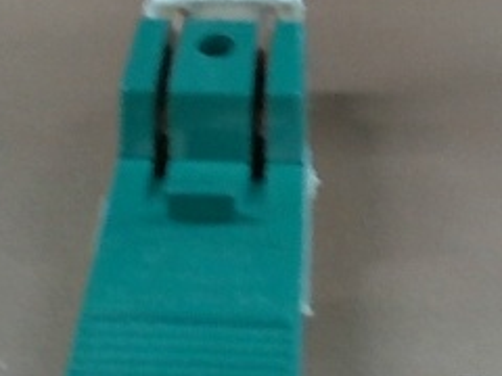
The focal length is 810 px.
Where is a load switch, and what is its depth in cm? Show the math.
Position in the image: (208, 278)
Endpoints: (98, 223), (311, 233)
Size in pixels = √((311 − 98)² + (233 − 223)²) = 213 px
Actual size ≈ 4.5 cm
Depth = focal length × actual size / size in pixels = 810 × 4.5 / 213 = 17.1 cm
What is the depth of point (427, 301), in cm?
19.4
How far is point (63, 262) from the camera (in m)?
0.202
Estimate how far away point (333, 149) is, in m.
0.231
